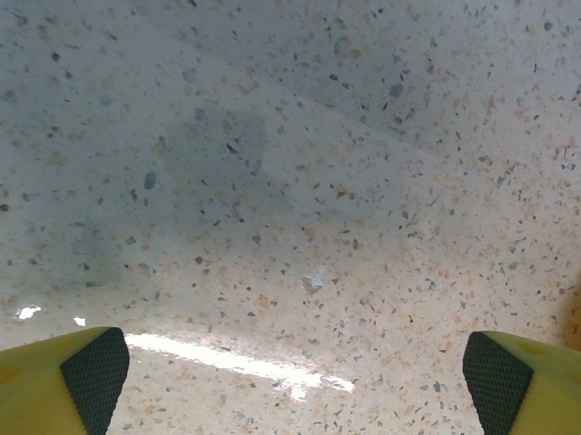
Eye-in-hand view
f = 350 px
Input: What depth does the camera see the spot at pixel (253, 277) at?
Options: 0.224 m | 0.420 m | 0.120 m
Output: 0.120 m
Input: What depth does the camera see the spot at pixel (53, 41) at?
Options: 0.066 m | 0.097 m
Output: 0.097 m
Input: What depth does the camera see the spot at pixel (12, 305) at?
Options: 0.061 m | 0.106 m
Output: 0.106 m
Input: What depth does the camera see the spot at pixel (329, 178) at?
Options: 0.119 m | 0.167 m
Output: 0.119 m
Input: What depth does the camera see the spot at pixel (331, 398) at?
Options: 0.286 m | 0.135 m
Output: 0.135 m
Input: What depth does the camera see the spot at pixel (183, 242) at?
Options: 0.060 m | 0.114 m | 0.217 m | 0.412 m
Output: 0.114 m
